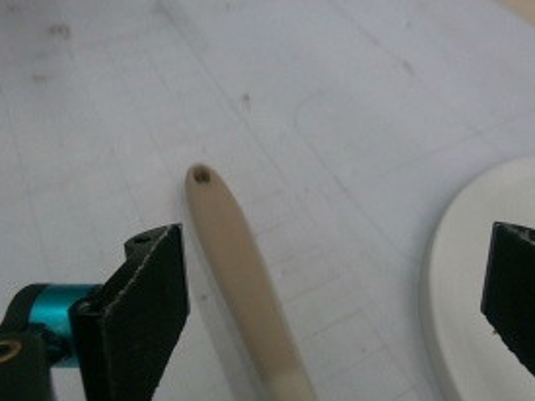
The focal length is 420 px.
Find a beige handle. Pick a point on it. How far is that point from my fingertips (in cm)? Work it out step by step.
Where the fingertips would meet: pixel (324, 257), depth ≈ 11.2 cm
Beige handle: pixel (220, 228), depth ≈ 19.3 cm
Forward = object depth − fingertip depth = 19.3 − 11.2 = 8.1 cm
Right of the fingertips ≈ -4.1 cm
Down from the fingertips ≈ -0.8 cm
Straight-line distance = √(forward² + right² + down²) = √(8.1² + (-4.1)² + (-0.8)²) = 9.1 cm
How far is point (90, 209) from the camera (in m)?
0.22
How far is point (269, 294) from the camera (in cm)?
17.9
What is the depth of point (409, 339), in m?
0.18
